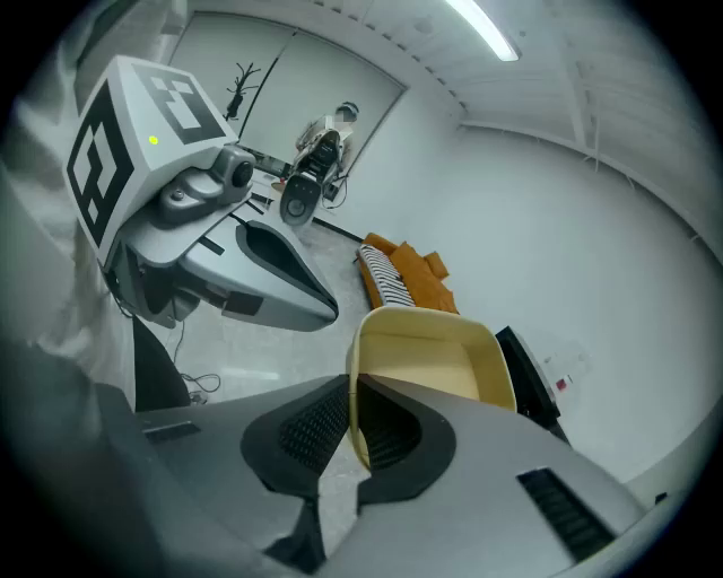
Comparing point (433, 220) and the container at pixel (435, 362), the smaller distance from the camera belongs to the container at pixel (435, 362).
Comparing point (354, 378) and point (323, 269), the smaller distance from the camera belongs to point (354, 378).
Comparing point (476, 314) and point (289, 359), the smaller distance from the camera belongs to point (289, 359).
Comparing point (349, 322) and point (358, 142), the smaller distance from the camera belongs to point (349, 322).
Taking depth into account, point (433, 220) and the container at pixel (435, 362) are 2.5 metres apart.
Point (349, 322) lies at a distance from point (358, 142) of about 2.7 metres.
